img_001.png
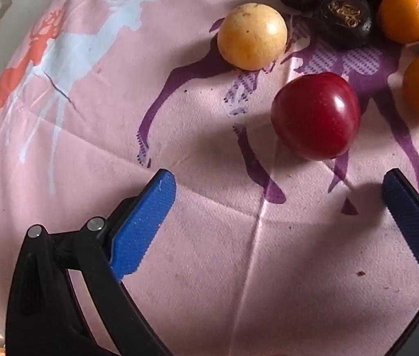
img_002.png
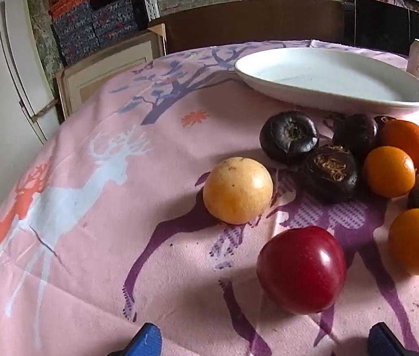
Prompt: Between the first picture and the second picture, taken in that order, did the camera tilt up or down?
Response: up

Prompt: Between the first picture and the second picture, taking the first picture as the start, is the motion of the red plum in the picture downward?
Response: yes

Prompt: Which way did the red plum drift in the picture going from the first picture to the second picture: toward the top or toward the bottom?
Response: toward the bottom

